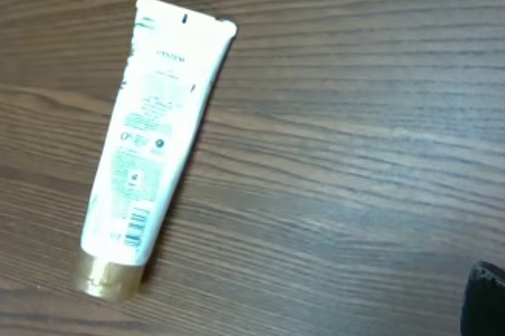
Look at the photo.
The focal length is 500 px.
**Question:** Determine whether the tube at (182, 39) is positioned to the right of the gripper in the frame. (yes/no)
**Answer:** No.

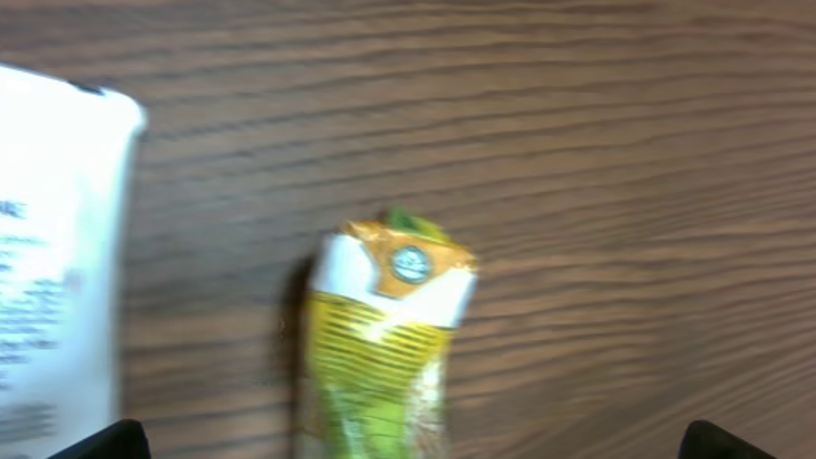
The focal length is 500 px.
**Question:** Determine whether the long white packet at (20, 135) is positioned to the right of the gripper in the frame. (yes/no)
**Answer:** No.

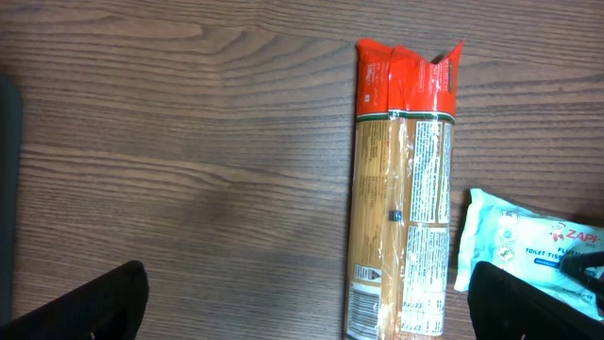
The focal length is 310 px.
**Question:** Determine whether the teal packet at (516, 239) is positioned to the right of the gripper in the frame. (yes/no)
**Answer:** Yes.

